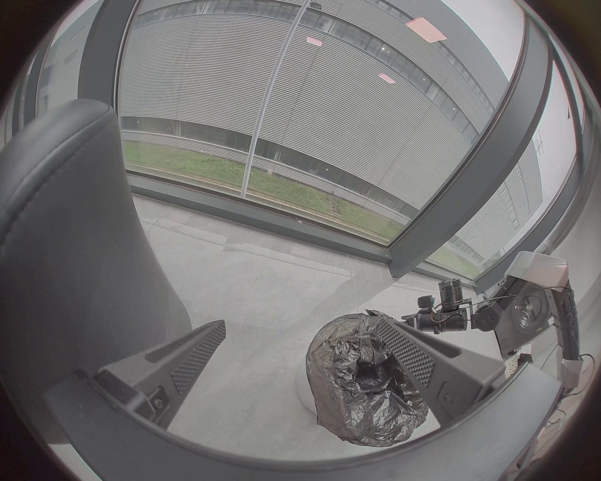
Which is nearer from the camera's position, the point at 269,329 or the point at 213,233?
the point at 269,329

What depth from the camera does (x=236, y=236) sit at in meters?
0.561

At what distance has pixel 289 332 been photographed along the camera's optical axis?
41.8 centimetres

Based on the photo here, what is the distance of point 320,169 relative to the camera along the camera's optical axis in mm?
532

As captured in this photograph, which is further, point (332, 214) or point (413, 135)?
point (332, 214)

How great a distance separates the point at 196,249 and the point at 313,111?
0.552 meters

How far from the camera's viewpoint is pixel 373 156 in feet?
1.586

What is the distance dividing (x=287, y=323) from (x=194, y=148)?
0.652 meters

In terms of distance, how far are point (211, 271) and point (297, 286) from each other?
27.5cm

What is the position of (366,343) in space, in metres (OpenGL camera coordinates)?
(0.101, -0.157, -0.213)

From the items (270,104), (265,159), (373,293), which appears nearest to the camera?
(270,104)

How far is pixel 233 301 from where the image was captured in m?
0.416

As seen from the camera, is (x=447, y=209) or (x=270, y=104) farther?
(x=447, y=209)

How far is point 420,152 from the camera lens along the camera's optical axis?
17.74 inches

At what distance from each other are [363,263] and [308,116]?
633mm

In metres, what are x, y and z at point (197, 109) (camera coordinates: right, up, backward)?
(-0.322, 0.412, -0.362)

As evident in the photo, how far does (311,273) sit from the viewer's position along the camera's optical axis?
0.584 metres

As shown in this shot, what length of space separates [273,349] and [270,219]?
448 mm

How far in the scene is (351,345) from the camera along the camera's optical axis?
0.683 ft

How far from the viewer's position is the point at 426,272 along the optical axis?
2.818 ft

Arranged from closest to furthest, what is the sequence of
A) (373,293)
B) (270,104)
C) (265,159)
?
(270,104), (265,159), (373,293)

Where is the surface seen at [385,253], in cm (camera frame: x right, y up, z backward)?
(42.9, -6.0, -77.0)

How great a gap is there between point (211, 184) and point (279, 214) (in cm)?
29.9
